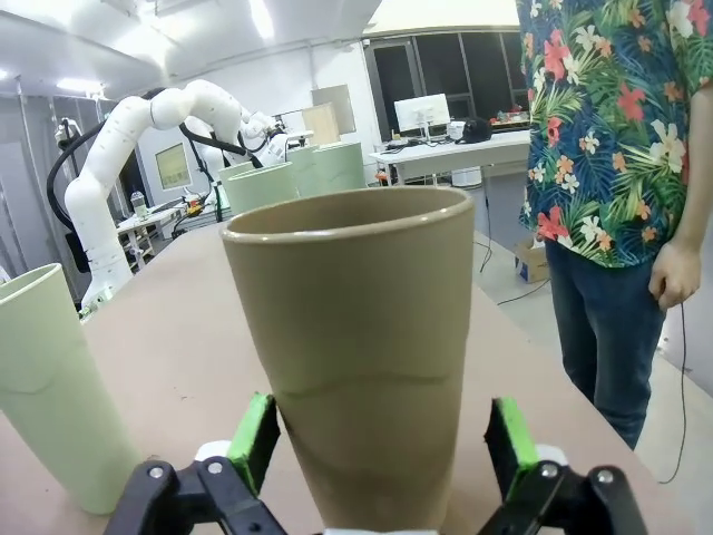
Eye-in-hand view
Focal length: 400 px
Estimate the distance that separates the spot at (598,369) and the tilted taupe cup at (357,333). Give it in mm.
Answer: Approximately 792 mm.
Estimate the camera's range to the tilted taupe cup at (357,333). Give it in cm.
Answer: It's 8.8 cm away.
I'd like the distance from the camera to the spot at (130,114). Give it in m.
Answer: 0.847 m, roughly.
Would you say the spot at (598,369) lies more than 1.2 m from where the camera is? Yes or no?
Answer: No
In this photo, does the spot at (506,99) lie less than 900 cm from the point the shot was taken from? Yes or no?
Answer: Yes
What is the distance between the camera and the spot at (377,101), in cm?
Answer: The camera is 575.7 cm from the spot at (377,101).
